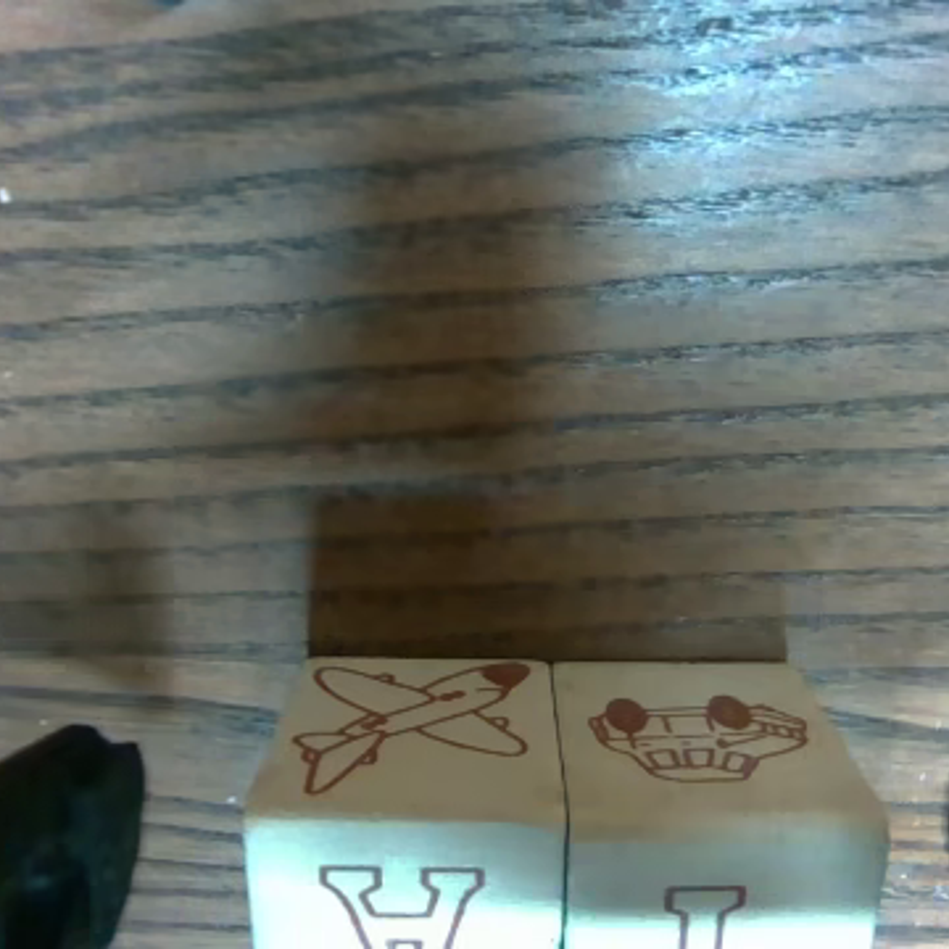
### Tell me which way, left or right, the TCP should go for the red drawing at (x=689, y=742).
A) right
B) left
A

